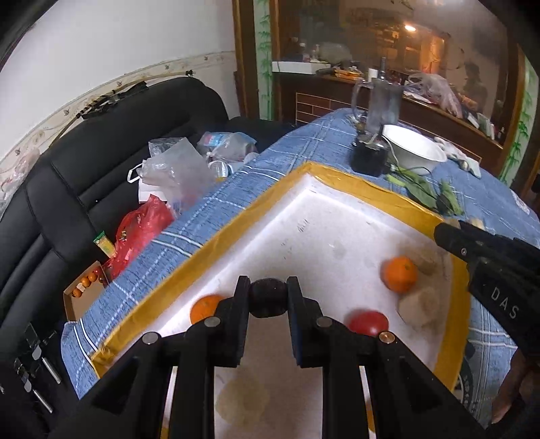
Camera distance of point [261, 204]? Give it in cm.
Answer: Around 20.6 cm.
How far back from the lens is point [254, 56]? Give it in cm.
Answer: Looks like 94.6 cm.
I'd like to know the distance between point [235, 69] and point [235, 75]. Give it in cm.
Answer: I'd say 4.7 cm.
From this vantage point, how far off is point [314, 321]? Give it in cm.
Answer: Around 7.6 cm.
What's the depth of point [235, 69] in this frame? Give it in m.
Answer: It's about 1.146 m away.
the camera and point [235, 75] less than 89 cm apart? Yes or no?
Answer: No.
